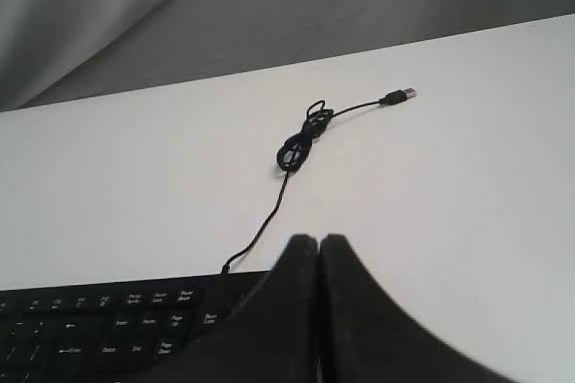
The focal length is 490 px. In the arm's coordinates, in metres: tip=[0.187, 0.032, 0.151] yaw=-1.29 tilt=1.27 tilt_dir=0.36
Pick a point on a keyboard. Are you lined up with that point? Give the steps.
Keyboard: at (67, 343)
Spot straight below the gripper: below the image
Gap right in the image ≈ -0.193 m
Gap up in the image ≈ 0.104 m
Image right, in the arm's axes = (cos(yaw), sin(yaw)) = (cos(-1.29), sin(-1.29)) = (0.277, -0.961)
Image up, in the arm's axes = (-sin(yaw), cos(yaw)) = (0.961, 0.277)
Move = gap right · image right + gap up · image up = -0.193 · (0.277, -0.961) + 0.104 · (0.961, 0.277) = (0.046, 0.214) m
New position = tip + move = (0.187, 0.032) + (0.046, 0.214) = (0.233, 0.246) m
Length of the move = √(0.046² + 0.214²) = 0.219 m
Lined up (within 0.02 m)? 0.219 ≥ 0.02, so no
